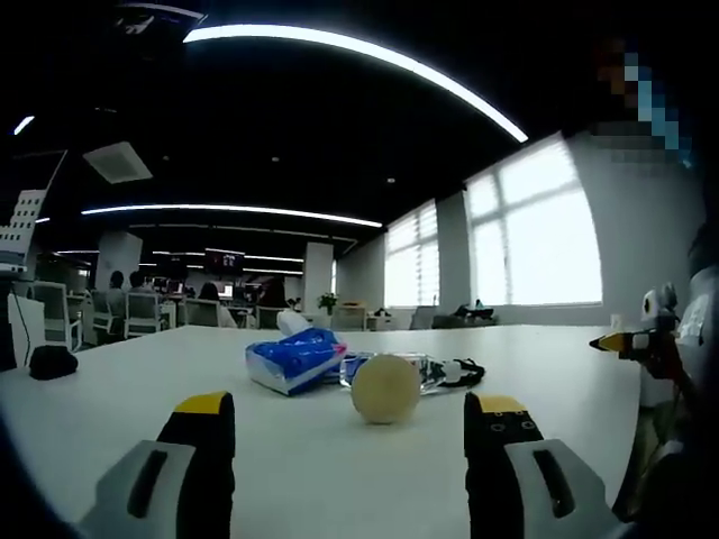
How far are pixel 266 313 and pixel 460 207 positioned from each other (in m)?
3.306

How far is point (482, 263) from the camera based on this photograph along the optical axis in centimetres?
306.3

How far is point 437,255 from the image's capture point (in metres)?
3.975

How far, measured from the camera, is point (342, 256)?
6262 millimetres

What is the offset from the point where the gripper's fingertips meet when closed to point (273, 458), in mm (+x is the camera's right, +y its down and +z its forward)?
(-65, 91, 21)

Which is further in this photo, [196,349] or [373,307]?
[373,307]

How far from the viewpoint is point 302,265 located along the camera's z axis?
5.738 meters

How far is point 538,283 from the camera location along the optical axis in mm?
2152

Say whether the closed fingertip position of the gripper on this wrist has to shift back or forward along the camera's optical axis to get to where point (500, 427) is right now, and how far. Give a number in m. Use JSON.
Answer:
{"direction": "back", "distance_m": 0.060}

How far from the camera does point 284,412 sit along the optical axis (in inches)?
9.42

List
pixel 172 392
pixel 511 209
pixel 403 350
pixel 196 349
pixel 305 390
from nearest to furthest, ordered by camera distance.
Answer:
1. pixel 172 392
2. pixel 305 390
3. pixel 196 349
4. pixel 403 350
5. pixel 511 209

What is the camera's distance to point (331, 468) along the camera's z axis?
0.468ft

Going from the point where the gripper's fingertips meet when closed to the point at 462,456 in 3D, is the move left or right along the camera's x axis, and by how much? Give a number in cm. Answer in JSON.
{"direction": "right", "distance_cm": 9.3}

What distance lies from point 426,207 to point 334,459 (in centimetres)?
475.6

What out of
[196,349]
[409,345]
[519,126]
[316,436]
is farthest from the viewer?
[519,126]

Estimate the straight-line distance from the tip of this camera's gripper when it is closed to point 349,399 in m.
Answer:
0.209

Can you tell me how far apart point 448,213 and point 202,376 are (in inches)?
160.79

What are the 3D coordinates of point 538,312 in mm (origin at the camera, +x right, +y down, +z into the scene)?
(2057, 323, 2089)

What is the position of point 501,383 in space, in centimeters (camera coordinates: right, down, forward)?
(25.1, 17.2, 32.9)

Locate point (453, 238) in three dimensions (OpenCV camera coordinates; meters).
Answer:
(1.572, -0.737, 3.588)

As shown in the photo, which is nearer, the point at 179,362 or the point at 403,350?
the point at 179,362

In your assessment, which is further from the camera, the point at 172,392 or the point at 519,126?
the point at 519,126

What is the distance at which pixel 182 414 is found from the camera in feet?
0.213

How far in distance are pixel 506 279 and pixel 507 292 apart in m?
0.178

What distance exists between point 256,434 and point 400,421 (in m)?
0.154

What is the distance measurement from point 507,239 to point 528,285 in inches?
28.02

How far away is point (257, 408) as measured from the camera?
241mm
